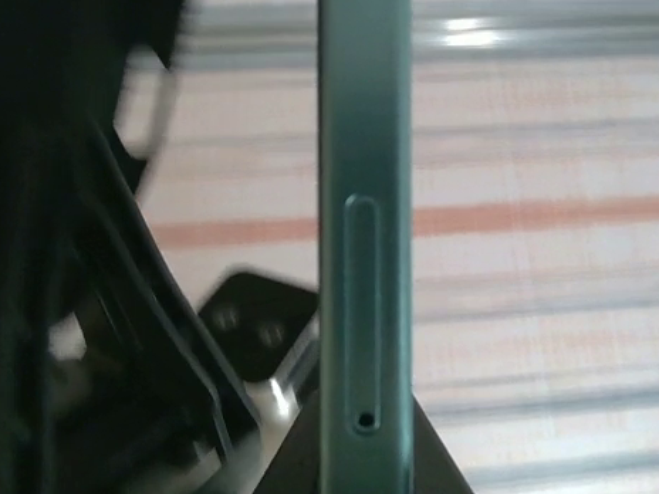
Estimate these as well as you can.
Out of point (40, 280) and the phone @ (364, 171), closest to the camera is the phone @ (364, 171).
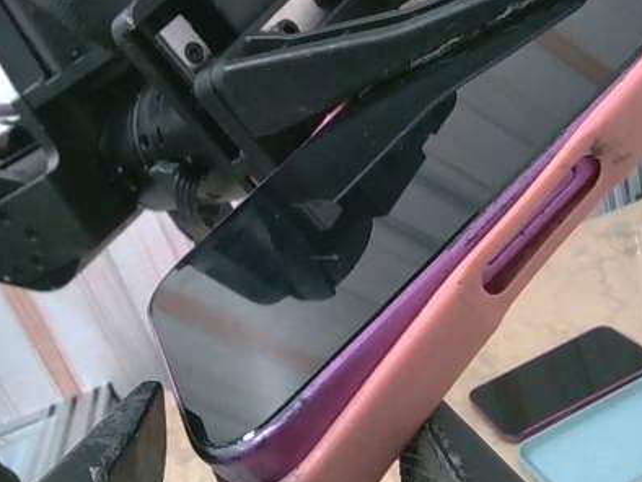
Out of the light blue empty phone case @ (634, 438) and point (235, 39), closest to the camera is point (235, 39).
